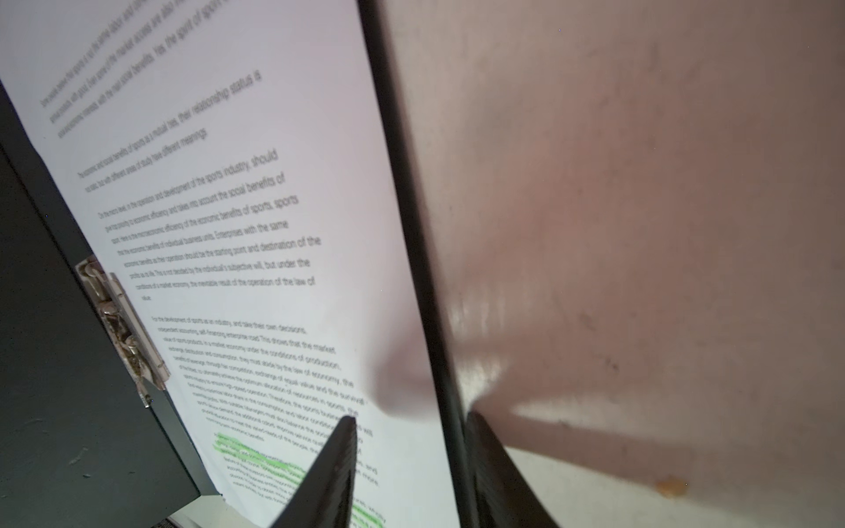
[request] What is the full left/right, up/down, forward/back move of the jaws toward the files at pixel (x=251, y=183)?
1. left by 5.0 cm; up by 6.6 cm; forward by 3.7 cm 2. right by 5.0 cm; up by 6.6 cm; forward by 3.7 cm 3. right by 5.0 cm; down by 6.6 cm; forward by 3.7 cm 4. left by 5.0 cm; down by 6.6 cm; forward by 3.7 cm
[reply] 1. left by 5.0 cm; up by 6.6 cm; forward by 3.7 cm
